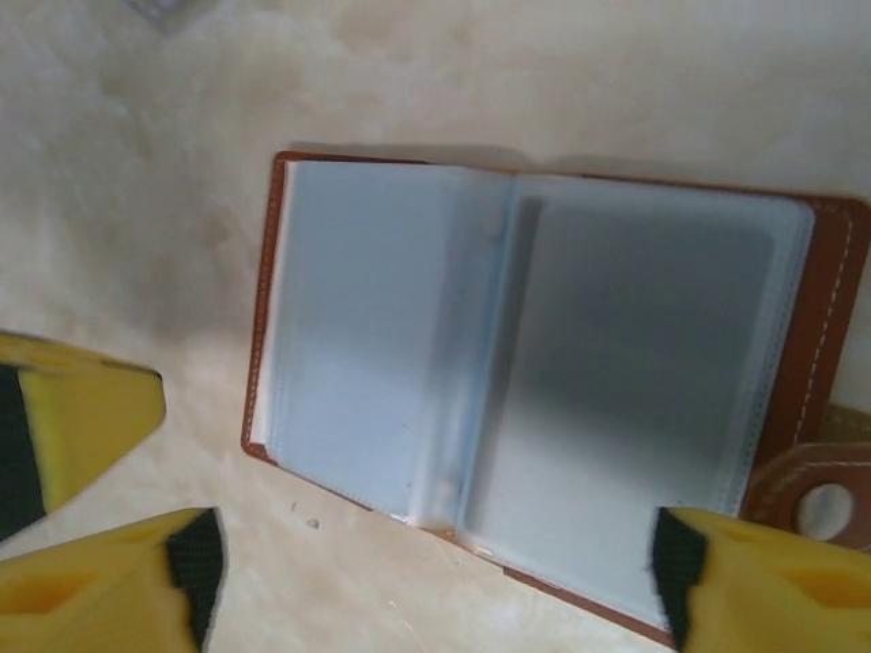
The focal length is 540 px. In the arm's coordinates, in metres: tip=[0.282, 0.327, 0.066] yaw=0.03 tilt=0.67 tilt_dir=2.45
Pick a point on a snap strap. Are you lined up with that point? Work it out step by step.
Snap strap: pixel (817, 502)
Where the gripper would land if lowered vertically: (526, 473)
Gap right in the picture ≈ 0.058 m
Gap up in the picture ≈ 0.001 m
Picture right, in the arm's axes = (cos(yaw), sin(yaw)) = (cos(0.03), sin(0.03)) = (1.000, 0.030)
Picture up, in the arm's axes = (-sin(yaw), cos(yaw)) = (-0.030, 1.000)
Move = gap right · picture right + gap up · picture up = 0.058 · (1.000, 0.030) + 0.001 · (-0.030, 1.000) = (0.058, 0.003) m
Target = tip + move = (0.282, 0.327) + (0.058, 0.003) = (0.340, 0.330) m
Length of the move = √(0.058² + 0.003²) = 0.058 m
Lined up (within 0.02 m)? 0.058 ≥ 0.02, so no
